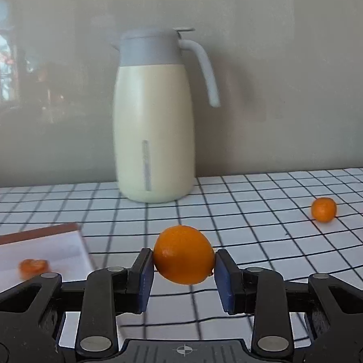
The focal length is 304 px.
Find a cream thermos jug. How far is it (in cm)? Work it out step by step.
Location: (154, 121)
Endpoints: (166, 30), (166, 202)
Size in the image = 202 - 30 = 172 px
True size ≈ 26.6 cm
Depth = focal length × true size / size in the image = 304 × 26.6 / 172 = 47.0 cm
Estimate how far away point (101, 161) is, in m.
0.60
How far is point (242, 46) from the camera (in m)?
0.55
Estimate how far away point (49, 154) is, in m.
0.58
